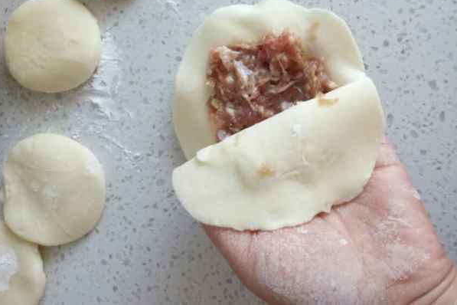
> Width of the flour-dusted dough at (285, 140) please.
Around 3.8 inches across.
> What is the longest dimension of the ground pork filling at (262, 80)?
close to 2.2 inches
> what is distance of the flour-dusted dough at (285, 140) to the camera
15.2 inches.
> To pick up the round dough ball at (52, 189), how wide is it across?
My estimate is 2.0 inches.
> Need depth of the round dough ball at (52, 189) from the camera.
Estimated at 17.3 inches.
